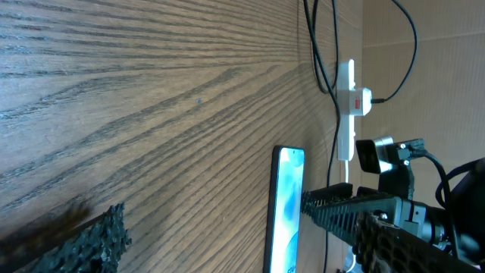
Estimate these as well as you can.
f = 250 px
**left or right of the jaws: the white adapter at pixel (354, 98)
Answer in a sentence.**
For the white adapter at pixel (354, 98), it's right.

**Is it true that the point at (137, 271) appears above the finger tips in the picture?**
No.

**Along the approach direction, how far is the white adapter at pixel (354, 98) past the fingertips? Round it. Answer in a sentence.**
The white adapter at pixel (354, 98) is 37 centimetres ahead.

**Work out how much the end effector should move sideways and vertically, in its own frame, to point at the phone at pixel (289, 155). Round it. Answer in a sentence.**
In the tool frame, pointing the fingers straight at the phone at pixel (289, 155) calls for a shift of 5 centimetres to the right and 6 centimetres down.

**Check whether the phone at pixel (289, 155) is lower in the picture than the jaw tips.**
No.

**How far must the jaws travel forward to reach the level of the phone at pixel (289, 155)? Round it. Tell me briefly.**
About 16 centimetres along the axis.

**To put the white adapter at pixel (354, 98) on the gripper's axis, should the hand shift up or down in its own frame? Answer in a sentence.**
To aim directly at the white adapter at pixel (354, 98), the end effector must shift, in its own frame, down.

